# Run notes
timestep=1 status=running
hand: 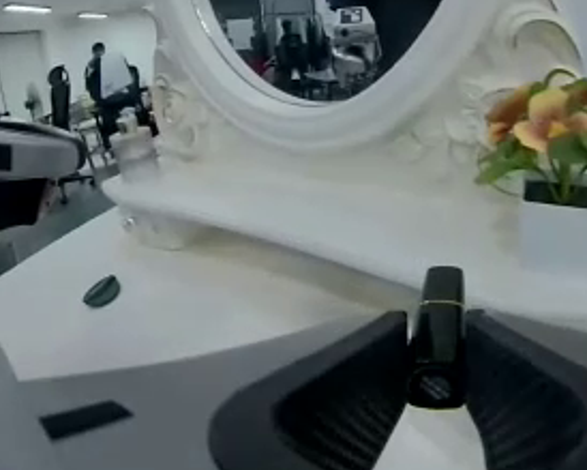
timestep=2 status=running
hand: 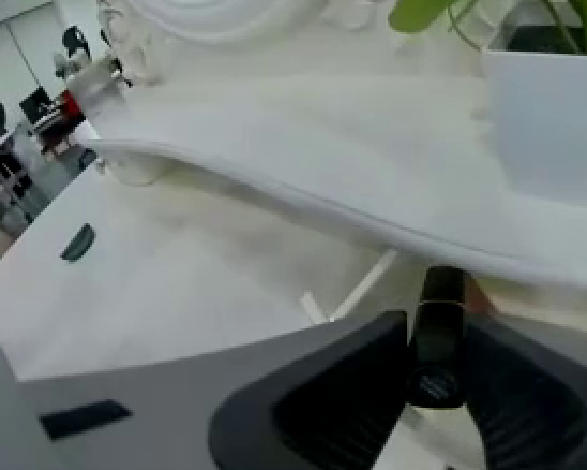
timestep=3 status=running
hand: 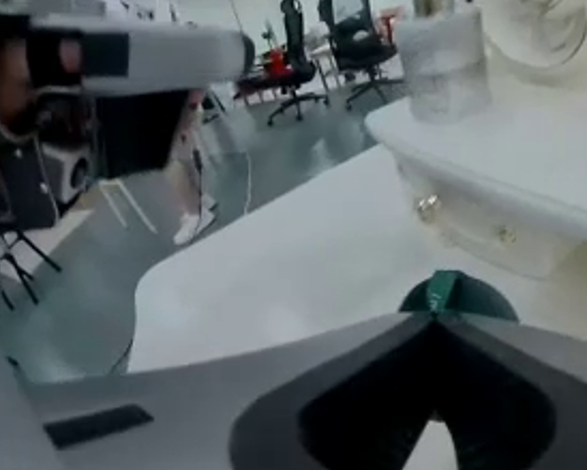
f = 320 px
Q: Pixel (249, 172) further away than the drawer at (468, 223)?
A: Yes
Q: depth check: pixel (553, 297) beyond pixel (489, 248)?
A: No
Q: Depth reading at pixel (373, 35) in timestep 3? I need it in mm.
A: 2555mm
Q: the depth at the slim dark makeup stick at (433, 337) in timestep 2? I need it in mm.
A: 100mm
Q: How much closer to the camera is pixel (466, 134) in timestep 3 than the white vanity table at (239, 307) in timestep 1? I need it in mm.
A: 223mm
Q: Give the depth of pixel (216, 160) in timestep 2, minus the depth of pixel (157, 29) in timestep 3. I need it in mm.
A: 117mm
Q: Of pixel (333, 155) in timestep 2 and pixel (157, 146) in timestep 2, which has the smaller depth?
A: Pixel (333, 155) in timestep 2
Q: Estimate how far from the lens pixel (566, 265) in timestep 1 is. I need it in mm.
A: 183mm
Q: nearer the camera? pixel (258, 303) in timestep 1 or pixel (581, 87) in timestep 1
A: Pixel (581, 87) in timestep 1
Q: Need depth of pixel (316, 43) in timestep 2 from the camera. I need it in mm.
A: 244mm
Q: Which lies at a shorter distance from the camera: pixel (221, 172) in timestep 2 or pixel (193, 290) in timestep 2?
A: Pixel (221, 172) in timestep 2
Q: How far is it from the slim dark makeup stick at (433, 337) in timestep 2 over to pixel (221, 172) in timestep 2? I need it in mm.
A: 190mm
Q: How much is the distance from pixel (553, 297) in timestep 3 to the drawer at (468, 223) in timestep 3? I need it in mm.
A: 77mm
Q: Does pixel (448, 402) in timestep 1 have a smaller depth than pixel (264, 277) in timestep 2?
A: Yes
